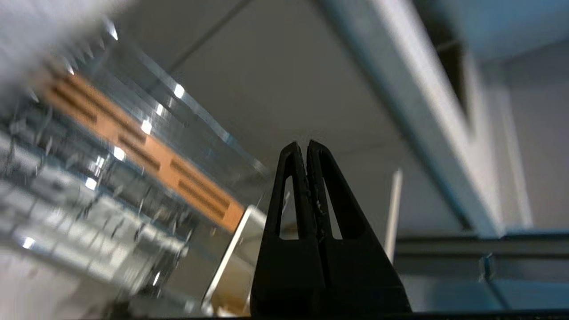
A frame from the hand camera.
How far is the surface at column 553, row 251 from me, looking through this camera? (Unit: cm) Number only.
46.9
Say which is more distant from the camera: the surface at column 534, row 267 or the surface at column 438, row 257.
surface at column 438, row 257
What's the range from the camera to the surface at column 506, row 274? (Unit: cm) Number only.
50.9
